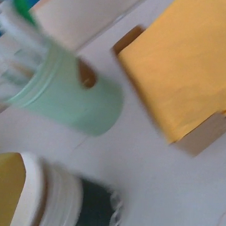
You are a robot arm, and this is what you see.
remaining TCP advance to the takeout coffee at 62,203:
3 in.
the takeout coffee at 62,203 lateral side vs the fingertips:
Left.
